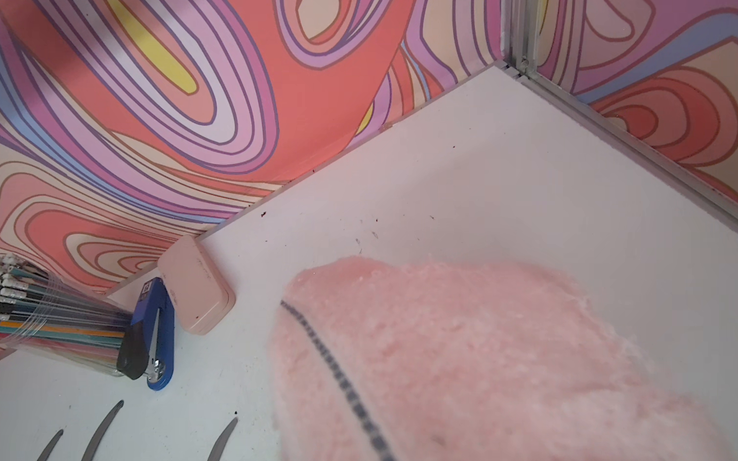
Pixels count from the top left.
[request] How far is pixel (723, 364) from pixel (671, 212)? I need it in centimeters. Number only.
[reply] 13.4
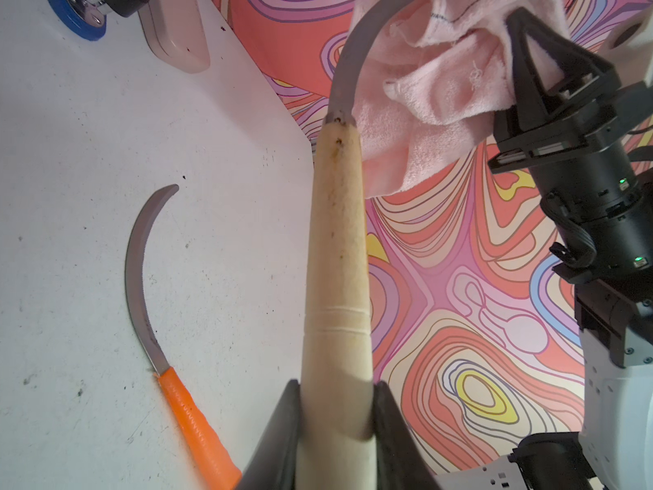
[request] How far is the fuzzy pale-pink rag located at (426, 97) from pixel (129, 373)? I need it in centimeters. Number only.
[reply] 31.0
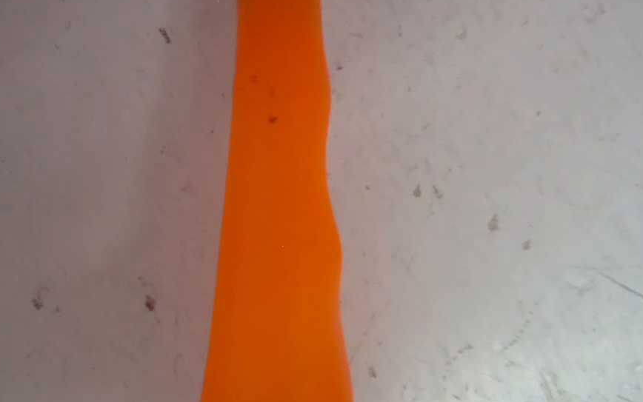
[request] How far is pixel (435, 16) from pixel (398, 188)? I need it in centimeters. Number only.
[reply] 3.9
